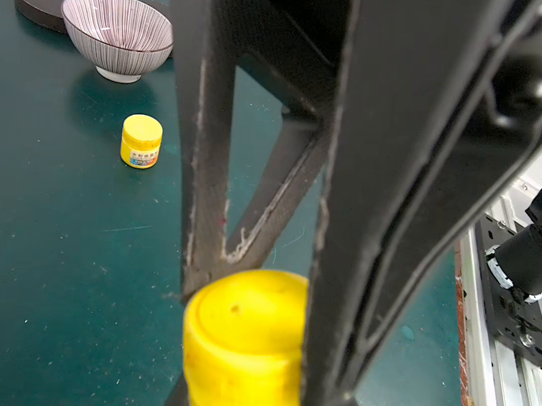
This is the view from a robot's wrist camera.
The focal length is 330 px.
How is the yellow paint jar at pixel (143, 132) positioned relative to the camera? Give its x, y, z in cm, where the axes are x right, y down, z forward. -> [-10.6, -5.0, 28.9]
